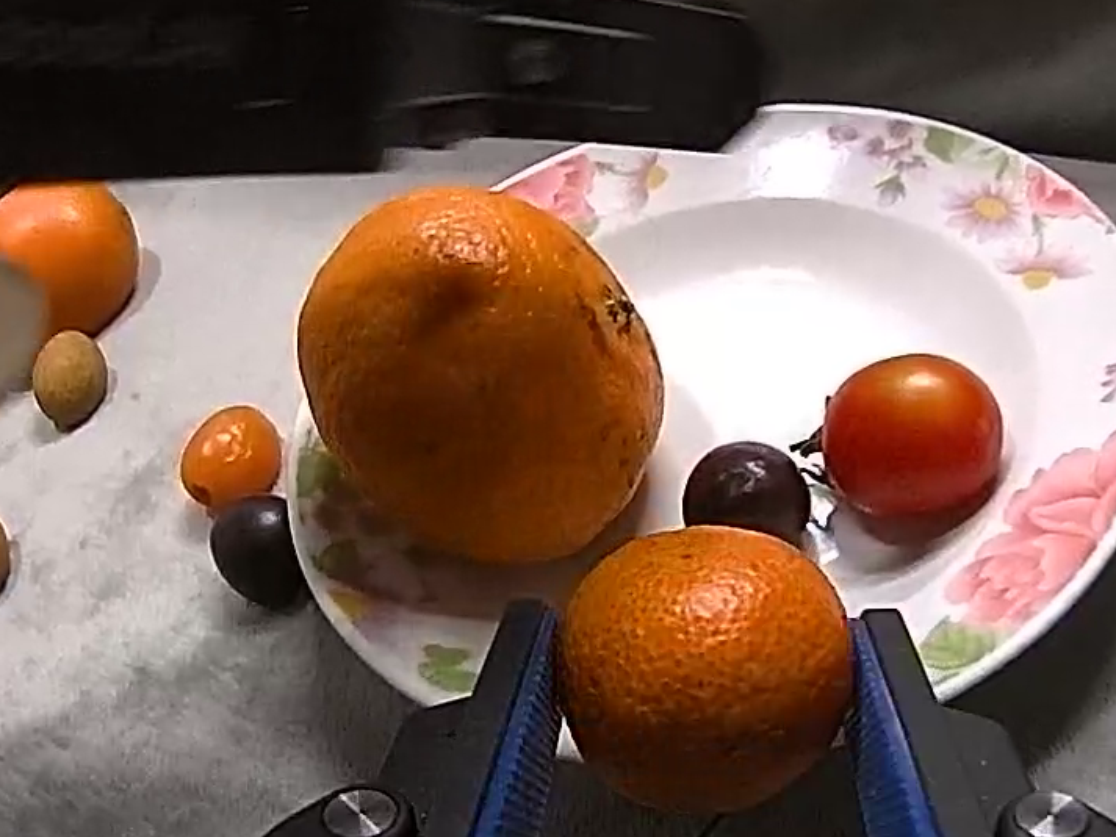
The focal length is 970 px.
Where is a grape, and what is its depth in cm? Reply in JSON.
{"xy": [748, 490], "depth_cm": 17.4}
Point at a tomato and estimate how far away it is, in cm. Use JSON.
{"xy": [913, 435], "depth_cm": 16.5}
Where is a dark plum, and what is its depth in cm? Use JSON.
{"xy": [259, 553], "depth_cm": 19.1}
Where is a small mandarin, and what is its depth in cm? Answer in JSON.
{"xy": [705, 665], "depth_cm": 10.0}
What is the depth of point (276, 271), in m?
0.30
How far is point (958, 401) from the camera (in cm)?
16.5
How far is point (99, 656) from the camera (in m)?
0.19
